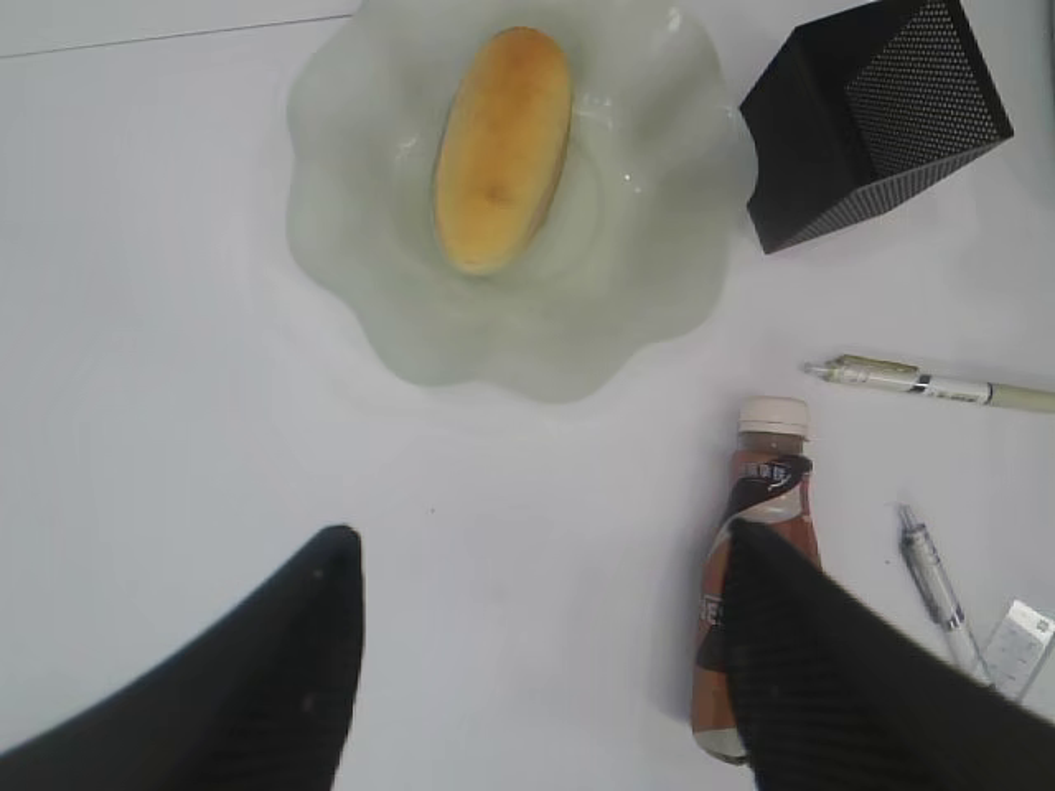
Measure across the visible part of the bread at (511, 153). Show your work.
Physical size ~ 5.7 cm
Endpoints: (445, 136), (563, 167)
Apparent size = sqrt((563 - 445)**2 + (167 - 136)**2) = 122 px
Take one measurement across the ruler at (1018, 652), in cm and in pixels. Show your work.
Physical size ~ 2.8 cm
Endpoints: (993, 638), (1040, 664)
Apparent size = sqrt((1040 - 993)**2 + (664 - 638)**2) = 54 px
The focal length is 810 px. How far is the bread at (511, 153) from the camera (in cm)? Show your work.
Depth = focal length * physical size / apparent size = 810 * 5.7 / 122 = 37.8 cm
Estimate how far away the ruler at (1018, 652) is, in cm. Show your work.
Depth = focal length * physical size / apparent size = 810 * 2.8 / 54 = 42.0 cm
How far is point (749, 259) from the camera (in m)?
0.431
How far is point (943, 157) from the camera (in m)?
0.335
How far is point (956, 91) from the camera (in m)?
0.347
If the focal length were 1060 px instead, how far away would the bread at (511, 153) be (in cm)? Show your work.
Depth = focal length * physical size / apparent size = 1060 * 5.7 / 122 = 49.5 cm
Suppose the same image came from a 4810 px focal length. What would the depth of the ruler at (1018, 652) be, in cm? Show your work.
Depth = focal length * physical size / apparent size = 4810 * 2.8 / 54 = 249.4 cm
